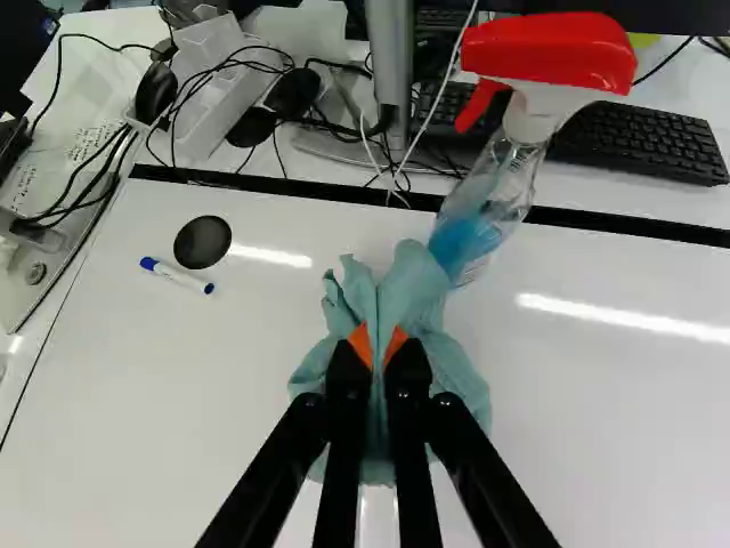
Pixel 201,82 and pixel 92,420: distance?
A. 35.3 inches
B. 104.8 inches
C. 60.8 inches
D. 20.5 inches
D. 20.5 inches
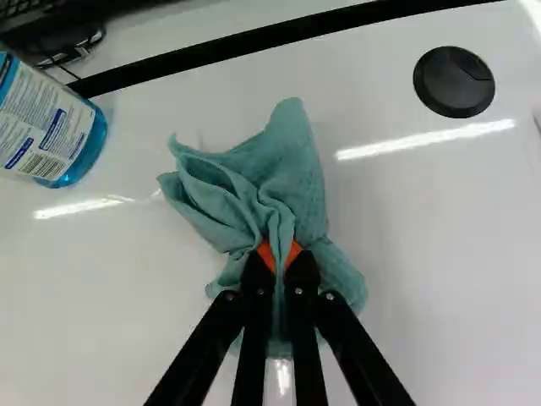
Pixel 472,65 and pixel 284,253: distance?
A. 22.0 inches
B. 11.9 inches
B. 11.9 inches
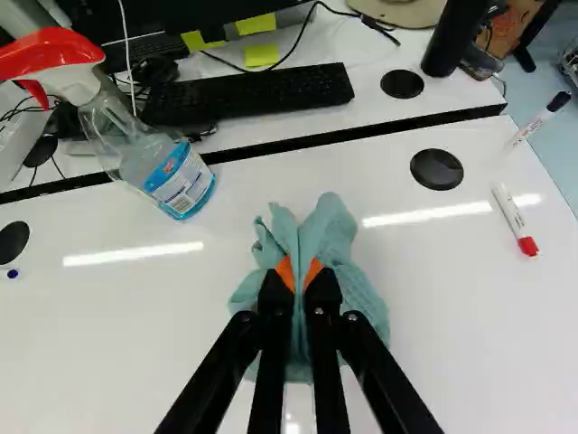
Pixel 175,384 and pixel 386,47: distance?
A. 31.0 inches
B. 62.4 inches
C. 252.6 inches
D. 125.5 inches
A. 31.0 inches
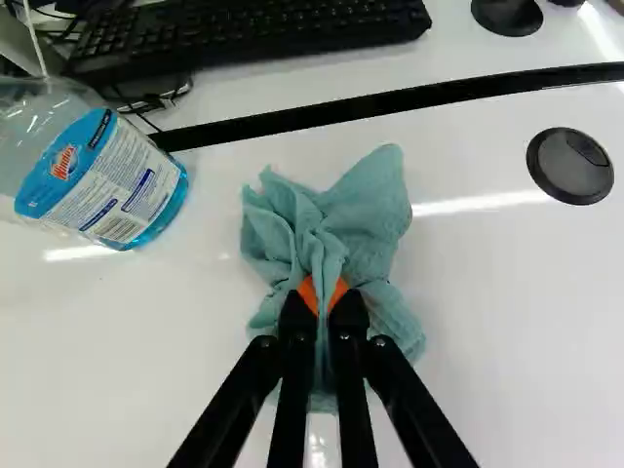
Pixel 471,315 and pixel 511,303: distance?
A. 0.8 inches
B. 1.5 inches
B. 1.5 inches
